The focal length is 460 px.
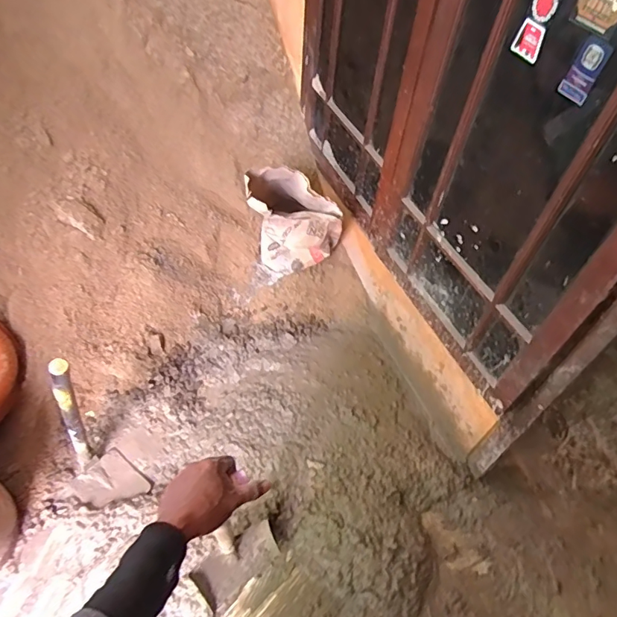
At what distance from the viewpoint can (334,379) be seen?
5.588ft

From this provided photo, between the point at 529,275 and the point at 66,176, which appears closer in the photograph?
the point at 529,275

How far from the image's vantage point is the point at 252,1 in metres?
1.875

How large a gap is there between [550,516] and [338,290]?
1072 millimetres

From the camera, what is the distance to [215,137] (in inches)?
70.97

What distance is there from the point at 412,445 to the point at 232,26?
5.636 ft

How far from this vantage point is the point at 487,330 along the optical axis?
1.229m

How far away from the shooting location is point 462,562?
1414 mm

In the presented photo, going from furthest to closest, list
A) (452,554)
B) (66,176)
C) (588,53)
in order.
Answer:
(66,176) → (452,554) → (588,53)

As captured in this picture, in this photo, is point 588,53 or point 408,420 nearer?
point 588,53

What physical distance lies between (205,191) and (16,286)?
743mm

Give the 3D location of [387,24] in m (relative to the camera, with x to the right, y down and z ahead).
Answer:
(0.217, -0.786, 1.283)

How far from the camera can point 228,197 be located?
1898mm

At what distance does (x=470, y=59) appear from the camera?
1.071m

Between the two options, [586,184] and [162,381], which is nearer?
[586,184]

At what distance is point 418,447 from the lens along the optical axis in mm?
1558

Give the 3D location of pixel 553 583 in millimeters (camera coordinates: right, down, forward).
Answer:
(717, 806, 1359)

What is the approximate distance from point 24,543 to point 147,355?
25.44 inches

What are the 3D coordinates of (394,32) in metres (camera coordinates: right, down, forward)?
(0.242, -0.775, 1.303)

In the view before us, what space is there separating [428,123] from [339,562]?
1.256 meters

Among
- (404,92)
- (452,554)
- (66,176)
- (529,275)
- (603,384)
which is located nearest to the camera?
(529,275)

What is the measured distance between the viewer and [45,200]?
5.233ft

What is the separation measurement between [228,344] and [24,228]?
31.37 inches
